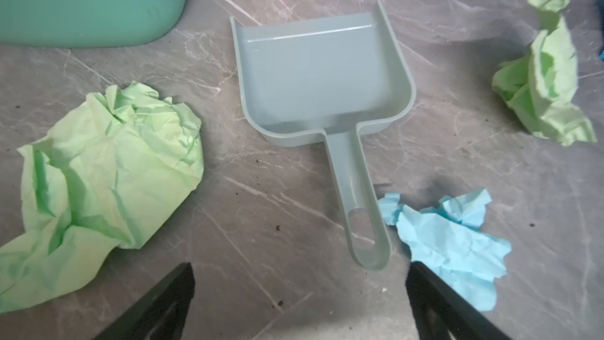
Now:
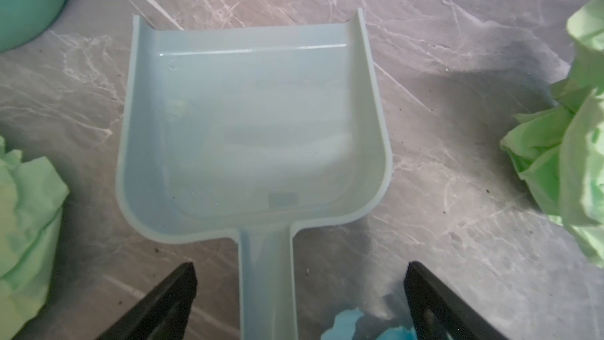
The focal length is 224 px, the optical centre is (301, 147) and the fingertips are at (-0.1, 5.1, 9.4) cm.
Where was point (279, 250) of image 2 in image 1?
[351, 142]
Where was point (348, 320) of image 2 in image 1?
[394, 195]
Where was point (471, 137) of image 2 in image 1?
[471, 85]
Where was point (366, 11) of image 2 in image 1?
[384, 4]
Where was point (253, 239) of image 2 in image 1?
[331, 137]
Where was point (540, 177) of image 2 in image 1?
[522, 102]
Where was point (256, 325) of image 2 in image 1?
[345, 186]
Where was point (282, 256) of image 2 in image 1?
[353, 146]
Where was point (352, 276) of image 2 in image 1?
[392, 176]
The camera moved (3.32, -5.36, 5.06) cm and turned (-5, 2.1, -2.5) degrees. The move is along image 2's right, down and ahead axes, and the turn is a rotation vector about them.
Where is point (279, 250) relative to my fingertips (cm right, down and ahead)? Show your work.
Same point in image 1: (351, 142)
Lens distortion: small
With the camera's turn undone = (351, 142) rotated by (5, -2.1, 2.5) degrees = (343, 124)
Disparity in y = 124 − 250 = -126 px
Pixels from centre = 124 − 147 = -23 px
Depth = (focal length × move down − pixels from centre × move ahead) ÷ disparity = (224 × (-5.36) − (-23) × 5.06) ÷ (-126) = (-1200.64 − (-116.38)) ÷ (-126) = -1084.26 ÷ (-126) = 8.6 cm
Right of the camera ≈ -0.8 cm
Down from the camera ≈ 3.7 cm
Offset = (right, down, depth) − fingertips = (-0.8, 3.7, 8.6) − (-0.1, 5.1, 9.4) = (-0.7, -1.4, -0.8) cm
Would closing now pinch that exact spot? maybe
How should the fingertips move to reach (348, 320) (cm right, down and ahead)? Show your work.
Same point in image 1: (394, 195)
Lens distortion: small
With the camera's turn undone = (394, 195) rotated by (5, -2.1, 2.5) degrees = (381, 178)
Disparity in y = 178 − 320 = -142 px
Pixels from centre = 178 − 147 = 31 px
Depth = (focal length × move down − pixels from centre × move ahead) ÷ disparity = (224 × (-5.36) − 31 × 5.06) ÷ (-142) = (-1200.64 − 156.86) ÷ (-142) = -1357.5 ÷ (-142) = 9.6 cm
Right of the camera ≈ 2.0 cm
Down from the camera ≈ 6.9 cm
Offset = (right, down, depth) − fingertips = (2.0, 6.9, 9.6) − (-0.1, 5.1, 9.4) = (2.1, 1.8, 0.2) cm
Would closing now pinch that exact spot? maybe
